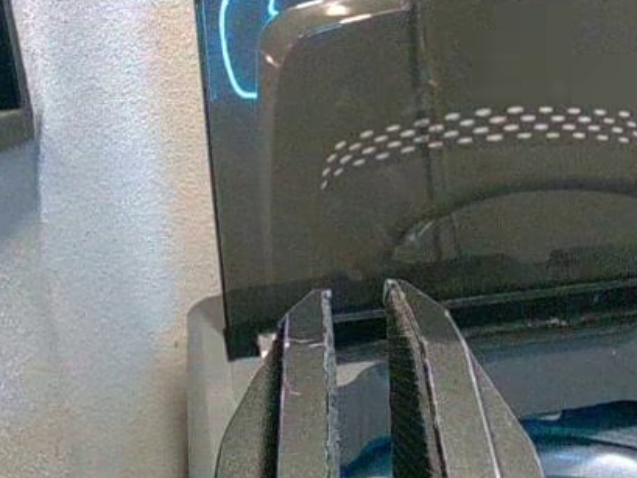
Which of the spot at x=323, y=296 and the spot at x=500, y=38 is at the front, depth-wise? the spot at x=323, y=296
closest to cam between the spot at x=97, y=285 and the spot at x=496, y=285? the spot at x=496, y=285
Please give distance of the spot at x=159, y=193 from the spot at x=500, y=38. Use inches. 13.2 inches
Please give distance of the spot at x=496, y=285 from the spot at x=97, y=285. Use inches. 14.9 inches
